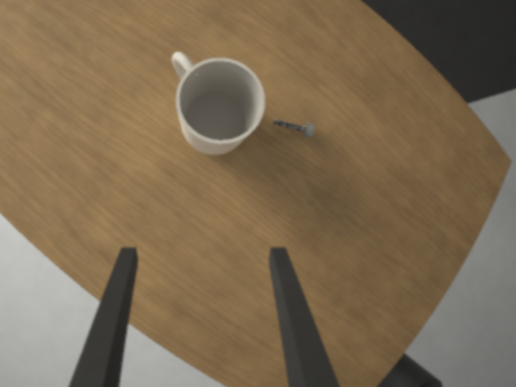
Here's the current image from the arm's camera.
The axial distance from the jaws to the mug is 0.303 m.
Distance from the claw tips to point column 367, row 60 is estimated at 0.420 m.
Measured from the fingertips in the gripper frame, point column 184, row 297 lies 0.027 m left, 0.245 m down and 0.175 m forward.
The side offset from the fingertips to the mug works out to 0.017 m right.
